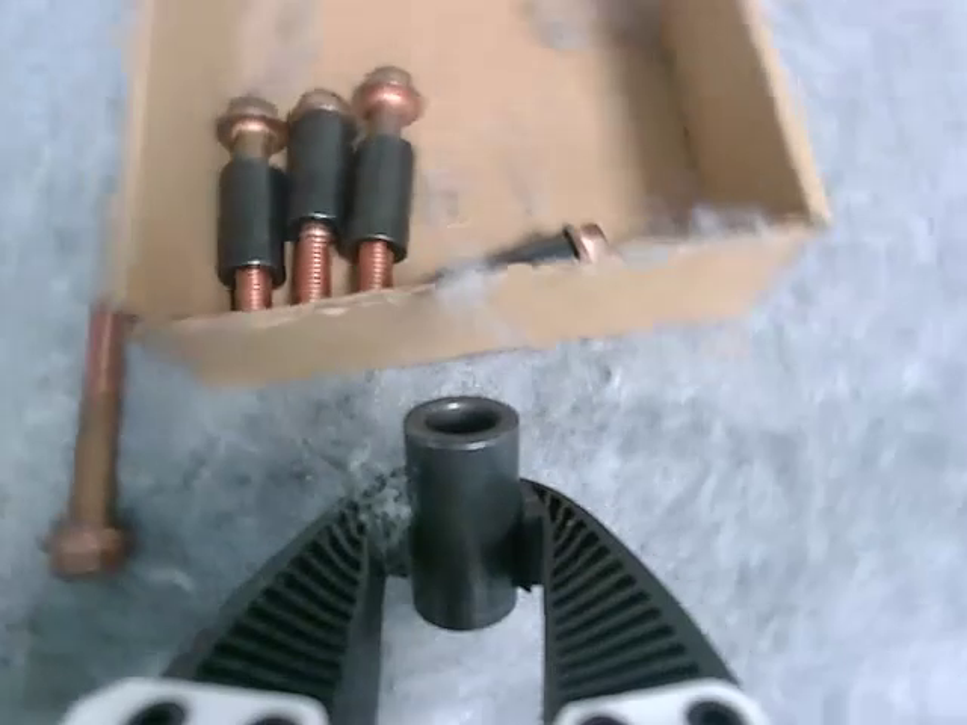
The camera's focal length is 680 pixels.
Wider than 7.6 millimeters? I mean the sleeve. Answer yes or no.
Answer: yes
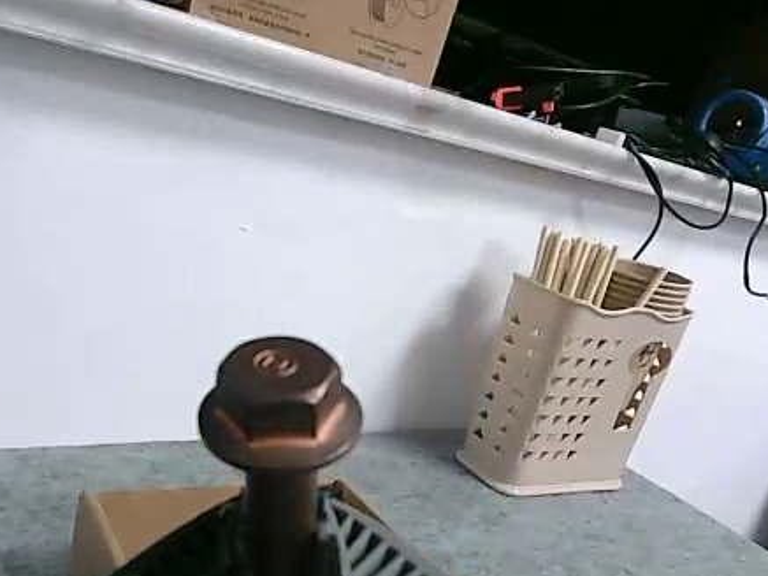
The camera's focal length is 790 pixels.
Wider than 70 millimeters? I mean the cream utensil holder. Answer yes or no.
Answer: yes
